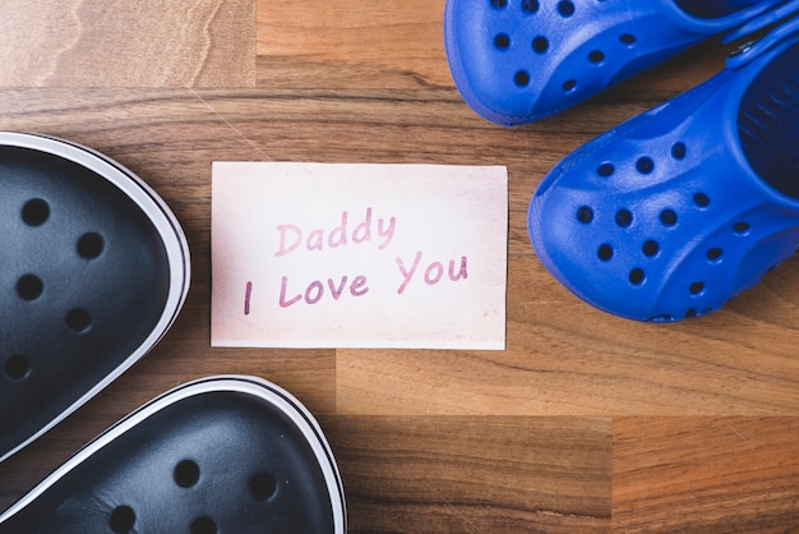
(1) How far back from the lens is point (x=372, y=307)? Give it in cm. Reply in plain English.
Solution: The camera is 58.1 cm from point (x=372, y=307).
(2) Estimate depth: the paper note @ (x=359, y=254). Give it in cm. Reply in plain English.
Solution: Maybe 58.0 cm.
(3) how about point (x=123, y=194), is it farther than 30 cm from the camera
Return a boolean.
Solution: true
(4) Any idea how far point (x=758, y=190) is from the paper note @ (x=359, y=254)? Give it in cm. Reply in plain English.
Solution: approx 19.2 cm
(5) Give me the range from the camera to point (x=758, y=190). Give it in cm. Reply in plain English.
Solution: Its depth is about 51.6 cm.
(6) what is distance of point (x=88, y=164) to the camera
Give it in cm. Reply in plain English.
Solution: Close to 55.3 cm.
